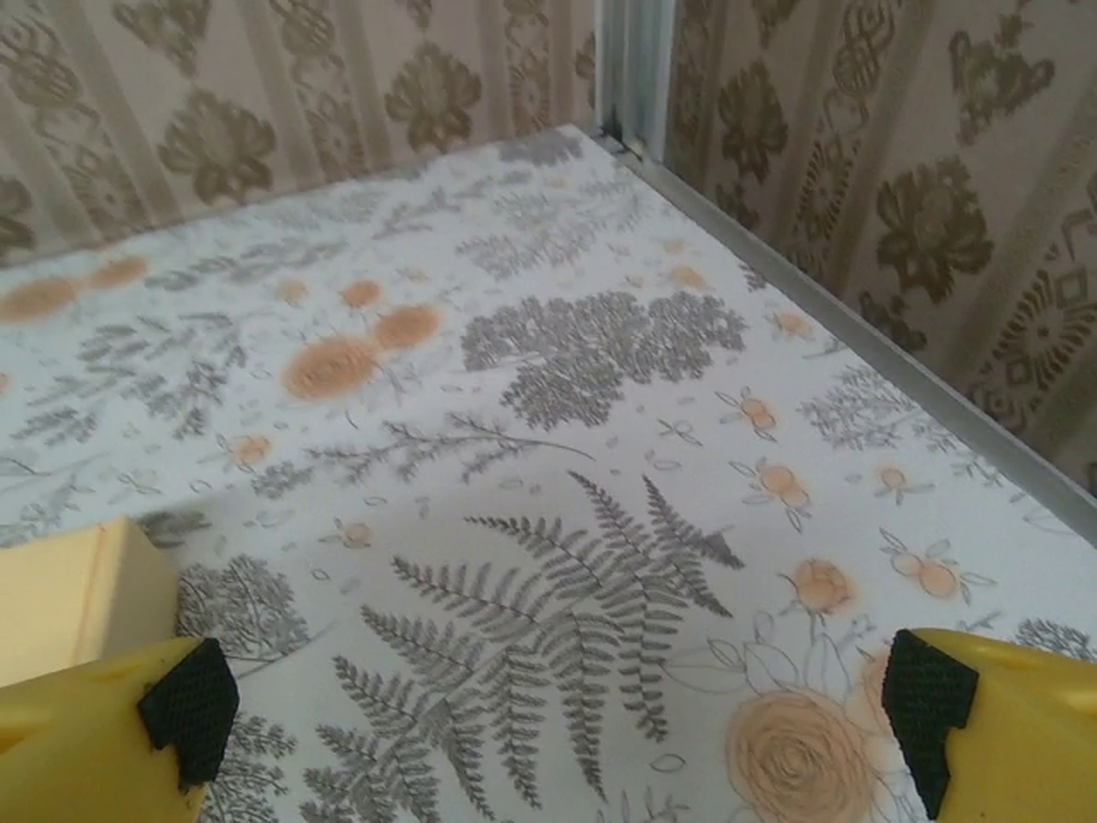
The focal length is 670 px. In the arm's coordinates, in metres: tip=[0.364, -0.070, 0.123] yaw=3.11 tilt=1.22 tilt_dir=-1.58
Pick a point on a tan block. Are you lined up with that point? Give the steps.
Tan block: pixel (89, 595)
Where the gripper would land if lowered vertically: below the picture
Gap right in the picture ≈ -0.131 m
Gap up in the picture ≈ 0.052 m
Picture right, in the arm's axes = (cos(yaw), sin(yaw)) = (cos(3.11), sin(3.11)) = (-1.000, 0.032)
Picture up, in the arm's axes = (-sin(yaw), cos(yaw)) = (-0.032, -1.000)
Move = gap right · picture right + gap up · picture up = -0.131 · (-1.000, 0.032) + 0.052 · (-0.032, -1.000) = (0.129, -0.056) m
New position = tip + move = (0.364, -0.070) + (0.129, -0.056) = (0.493, -0.126) m
Distance to move = √(0.129² + (-0.056)²) = 0.141 m
Lined up (within 0.02 m)? 0.141 ≥ 0.02, so no
